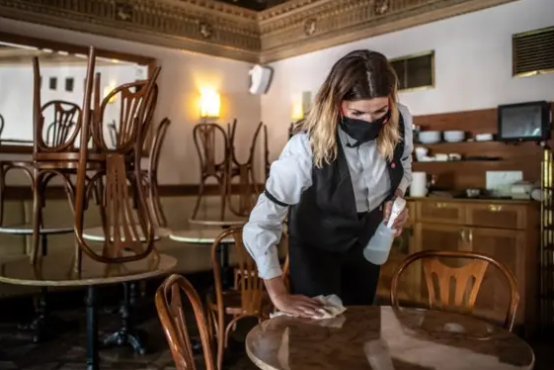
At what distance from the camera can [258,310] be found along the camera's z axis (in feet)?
9.65

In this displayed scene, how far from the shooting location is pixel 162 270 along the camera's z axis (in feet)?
8.15

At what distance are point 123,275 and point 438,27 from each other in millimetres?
3981

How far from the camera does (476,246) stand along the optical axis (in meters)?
4.05

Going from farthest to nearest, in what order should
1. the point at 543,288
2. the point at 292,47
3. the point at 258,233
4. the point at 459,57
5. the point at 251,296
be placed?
the point at 292,47 > the point at 459,57 > the point at 543,288 > the point at 251,296 > the point at 258,233

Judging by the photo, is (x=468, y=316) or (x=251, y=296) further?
(x=251, y=296)

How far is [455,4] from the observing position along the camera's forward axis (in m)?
4.77

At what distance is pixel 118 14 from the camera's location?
553 cm

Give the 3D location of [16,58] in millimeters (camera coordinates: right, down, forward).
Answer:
(-2482, -1199, 4885)

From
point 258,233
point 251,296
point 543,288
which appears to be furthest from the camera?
point 543,288

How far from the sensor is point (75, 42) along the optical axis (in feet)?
17.3

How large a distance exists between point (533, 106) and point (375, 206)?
2.98 metres

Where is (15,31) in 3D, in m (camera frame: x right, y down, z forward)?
(-2.50, -1.46, 4.89)

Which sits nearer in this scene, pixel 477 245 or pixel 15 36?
pixel 477 245

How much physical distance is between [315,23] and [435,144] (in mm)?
2285

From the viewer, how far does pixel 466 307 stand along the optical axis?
1.93 metres

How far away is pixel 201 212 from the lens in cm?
610

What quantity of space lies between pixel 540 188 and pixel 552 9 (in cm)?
149

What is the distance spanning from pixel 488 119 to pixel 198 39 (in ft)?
11.5

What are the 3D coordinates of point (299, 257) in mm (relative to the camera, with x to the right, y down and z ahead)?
(80, 254, 1801)

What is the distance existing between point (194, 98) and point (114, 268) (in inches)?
159

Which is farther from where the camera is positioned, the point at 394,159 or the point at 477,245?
the point at 477,245

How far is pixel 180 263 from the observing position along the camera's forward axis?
17.2 ft
